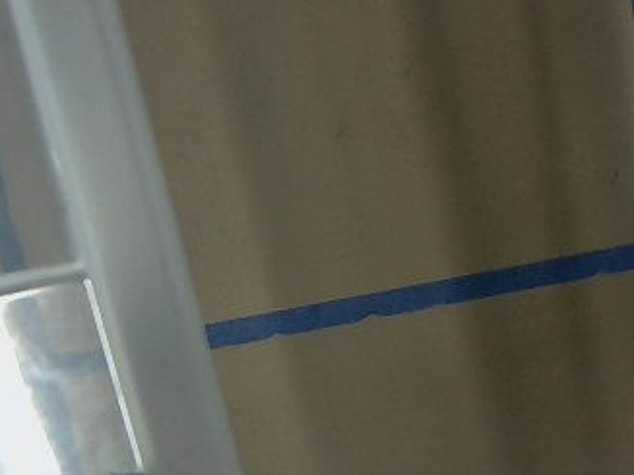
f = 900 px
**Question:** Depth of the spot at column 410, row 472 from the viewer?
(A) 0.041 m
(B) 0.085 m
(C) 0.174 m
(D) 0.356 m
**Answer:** D

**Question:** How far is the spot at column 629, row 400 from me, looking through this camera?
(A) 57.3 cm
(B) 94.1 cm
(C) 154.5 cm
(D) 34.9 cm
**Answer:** D

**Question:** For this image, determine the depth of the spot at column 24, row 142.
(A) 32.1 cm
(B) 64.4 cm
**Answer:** A

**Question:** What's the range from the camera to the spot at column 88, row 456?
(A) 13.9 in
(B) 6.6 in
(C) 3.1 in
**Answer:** A

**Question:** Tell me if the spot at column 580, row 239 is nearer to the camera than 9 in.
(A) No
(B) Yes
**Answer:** A

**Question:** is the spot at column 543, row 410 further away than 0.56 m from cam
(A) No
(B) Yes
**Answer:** A

